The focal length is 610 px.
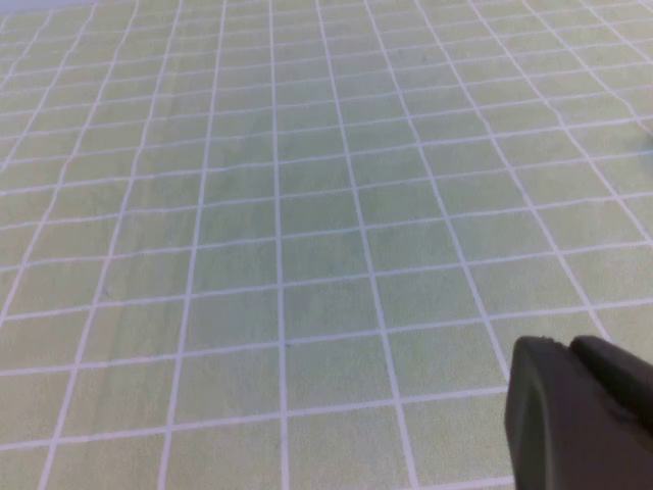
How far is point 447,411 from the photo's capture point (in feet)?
0.84

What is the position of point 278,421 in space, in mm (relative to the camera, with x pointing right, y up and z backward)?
(-19, -71, -261)

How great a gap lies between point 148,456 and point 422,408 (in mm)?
115

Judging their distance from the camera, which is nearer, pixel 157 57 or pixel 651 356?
pixel 651 356

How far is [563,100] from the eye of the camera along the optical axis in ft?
1.45

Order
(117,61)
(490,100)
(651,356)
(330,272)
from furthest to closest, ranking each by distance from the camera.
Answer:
(117,61), (490,100), (330,272), (651,356)

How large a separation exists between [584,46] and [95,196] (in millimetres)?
398

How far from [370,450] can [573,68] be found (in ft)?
1.19

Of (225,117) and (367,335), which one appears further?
(225,117)

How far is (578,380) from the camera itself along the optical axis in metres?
0.09

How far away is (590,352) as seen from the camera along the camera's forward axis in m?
0.10

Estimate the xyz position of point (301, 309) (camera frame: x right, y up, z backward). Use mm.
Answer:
(-11, -28, -308)

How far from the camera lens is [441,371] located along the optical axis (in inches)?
10.75

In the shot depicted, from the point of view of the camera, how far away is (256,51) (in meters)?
0.55

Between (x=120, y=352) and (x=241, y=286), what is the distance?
0.221 ft

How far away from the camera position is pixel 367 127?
0.44 metres

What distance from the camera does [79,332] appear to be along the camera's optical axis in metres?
0.31

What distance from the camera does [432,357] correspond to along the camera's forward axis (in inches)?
10.99

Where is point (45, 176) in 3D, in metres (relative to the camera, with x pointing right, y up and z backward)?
(-0.186, 0.052, -0.417)

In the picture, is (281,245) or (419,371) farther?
(281,245)

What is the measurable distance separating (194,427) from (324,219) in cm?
14.6

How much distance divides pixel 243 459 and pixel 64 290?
14.8cm

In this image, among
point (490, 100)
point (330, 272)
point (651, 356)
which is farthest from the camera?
point (490, 100)
